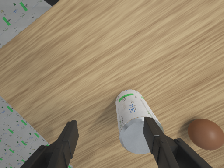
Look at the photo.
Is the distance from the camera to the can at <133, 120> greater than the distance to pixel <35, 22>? No.
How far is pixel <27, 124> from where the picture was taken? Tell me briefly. About 122.9 cm from the camera.
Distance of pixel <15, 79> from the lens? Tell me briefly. Somewhere near 26.7 cm.
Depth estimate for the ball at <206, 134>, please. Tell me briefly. It's 25.2 cm away.
